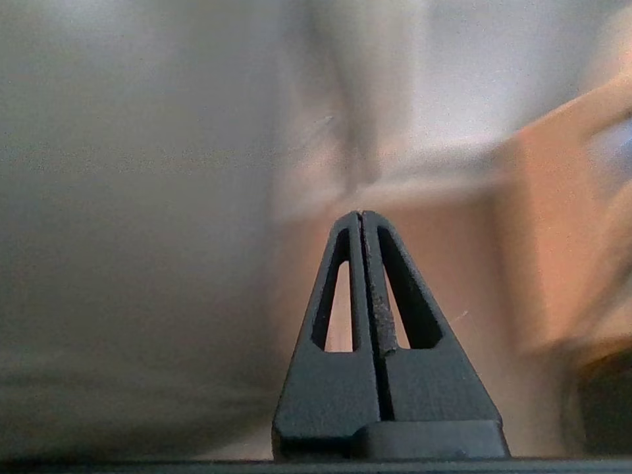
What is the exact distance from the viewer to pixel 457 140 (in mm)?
645

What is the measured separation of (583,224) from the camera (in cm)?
47.4

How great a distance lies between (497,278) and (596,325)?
236mm

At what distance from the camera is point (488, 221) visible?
0.686m

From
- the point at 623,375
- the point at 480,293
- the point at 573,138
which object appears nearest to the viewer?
the point at 623,375

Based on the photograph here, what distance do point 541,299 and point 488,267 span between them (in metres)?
0.164

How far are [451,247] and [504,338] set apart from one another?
161 millimetres

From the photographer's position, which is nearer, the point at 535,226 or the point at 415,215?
the point at 535,226

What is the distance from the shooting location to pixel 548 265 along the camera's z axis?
0.501 meters

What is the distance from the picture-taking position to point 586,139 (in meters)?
0.495

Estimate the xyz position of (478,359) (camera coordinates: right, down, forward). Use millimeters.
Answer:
(243, 181, 616)

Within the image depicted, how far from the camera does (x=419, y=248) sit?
702mm

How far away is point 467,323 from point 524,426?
157 millimetres

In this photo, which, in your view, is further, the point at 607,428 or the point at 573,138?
the point at 573,138

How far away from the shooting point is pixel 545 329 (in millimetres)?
491

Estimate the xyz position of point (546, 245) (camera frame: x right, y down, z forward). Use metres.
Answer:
(0.286, 0.010, 0.511)

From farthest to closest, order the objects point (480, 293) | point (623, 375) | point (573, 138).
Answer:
1. point (480, 293)
2. point (573, 138)
3. point (623, 375)

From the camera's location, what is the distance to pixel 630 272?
41.0 cm

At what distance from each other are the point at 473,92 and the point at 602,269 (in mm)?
329

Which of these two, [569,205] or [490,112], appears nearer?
[569,205]

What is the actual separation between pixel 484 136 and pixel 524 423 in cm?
41.7

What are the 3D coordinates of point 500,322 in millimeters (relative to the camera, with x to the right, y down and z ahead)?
(280, 130, 630)

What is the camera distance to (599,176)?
1.546ft
